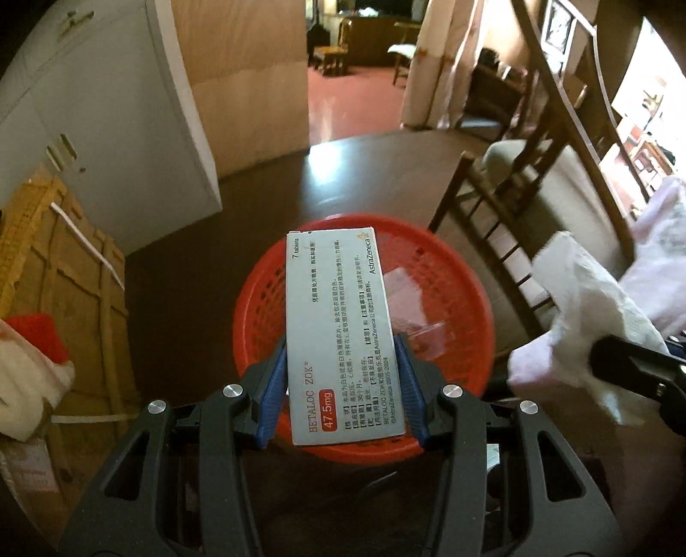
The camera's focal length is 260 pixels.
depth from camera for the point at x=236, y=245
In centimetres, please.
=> 89 cm
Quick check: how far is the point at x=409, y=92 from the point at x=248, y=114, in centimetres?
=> 102 cm
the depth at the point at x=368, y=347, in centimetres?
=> 11 cm
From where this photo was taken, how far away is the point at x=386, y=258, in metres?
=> 0.27 m
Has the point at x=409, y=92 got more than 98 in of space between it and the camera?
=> no
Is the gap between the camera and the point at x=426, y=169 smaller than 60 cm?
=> no
